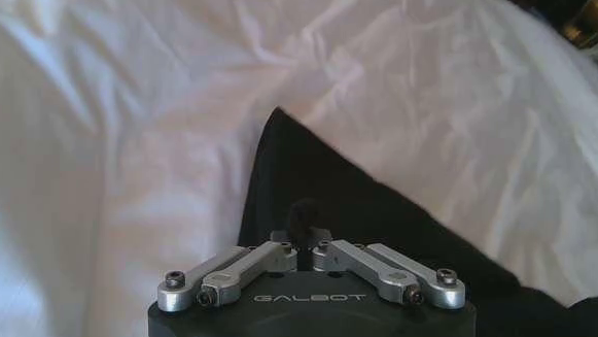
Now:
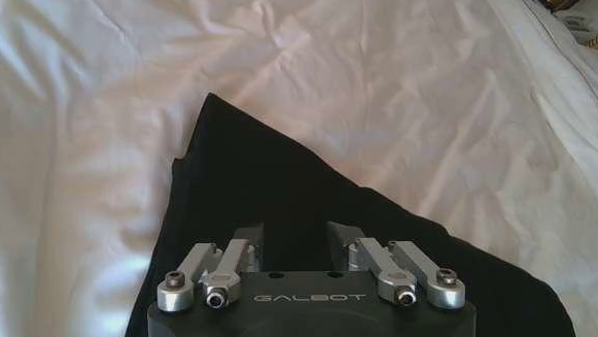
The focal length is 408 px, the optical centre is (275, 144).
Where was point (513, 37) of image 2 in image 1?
[546, 75]
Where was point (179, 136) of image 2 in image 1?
[238, 177]
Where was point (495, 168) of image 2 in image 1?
[548, 217]
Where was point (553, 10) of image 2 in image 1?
[578, 48]
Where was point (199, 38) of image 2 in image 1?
[252, 66]
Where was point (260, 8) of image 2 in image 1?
[311, 37]
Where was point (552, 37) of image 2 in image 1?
[588, 77]
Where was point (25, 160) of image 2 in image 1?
[73, 204]
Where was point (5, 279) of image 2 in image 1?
out of view
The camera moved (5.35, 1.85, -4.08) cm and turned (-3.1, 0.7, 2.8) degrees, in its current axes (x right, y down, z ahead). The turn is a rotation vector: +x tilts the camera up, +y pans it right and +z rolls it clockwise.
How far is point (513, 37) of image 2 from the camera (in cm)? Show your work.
Same point in image 1: (546, 75)
Lens distortion: small
Corrected for the turn = (546, 75) rotated by (3.1, -0.7, -2.8) degrees = (538, 40)
Shift in x = 538 − 513 = 25 px
Pixels from centre = 538 − 275 = 263 px
Depth = (focal length × move right − pixels from centre × move ahead) / shift = (408 × 5.35 − 263 × (-4.08)) / 25 = (2182.8 − (-1073.04)) / 25 = 3255.84 / 25 = 130.2 cm
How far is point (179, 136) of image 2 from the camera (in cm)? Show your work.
Same point in image 1: (238, 177)
Lens distortion: small
Corrected for the turn = (238, 177) rotated by (3.1, -0.7, -2.8) degrees = (234, 157)
Shift in x = 234 − 179 = 55 px
Pixels from centre = 234 − 275 = -41 px
Depth = (focal length × move right − pixels from centre × move ahead) / shift = (408 × 5.35 − (-41) × (-4.08)) / 55 = (2182.8 − 167.28) / 55 = 2015.52 / 55 = 36.6 cm
